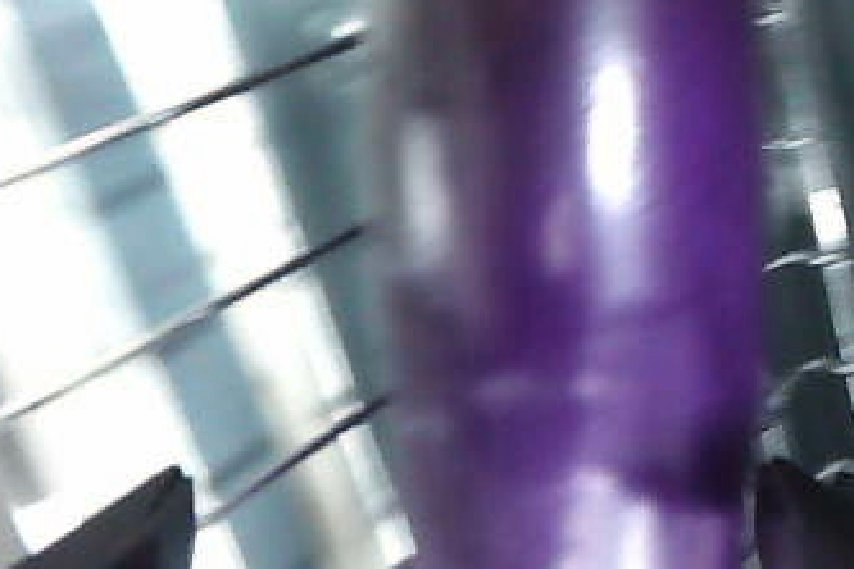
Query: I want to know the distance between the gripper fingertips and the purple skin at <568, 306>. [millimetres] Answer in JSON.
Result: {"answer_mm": 27}
